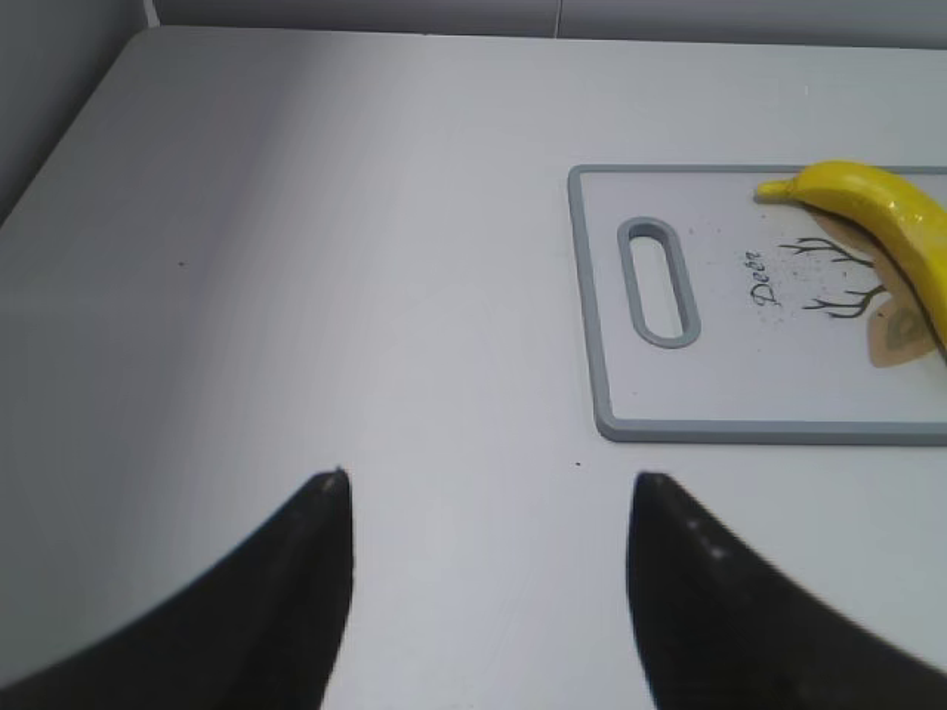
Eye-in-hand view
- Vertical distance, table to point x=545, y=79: 0.0 cm
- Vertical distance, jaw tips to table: 22.8 cm
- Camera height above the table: 34.2 cm
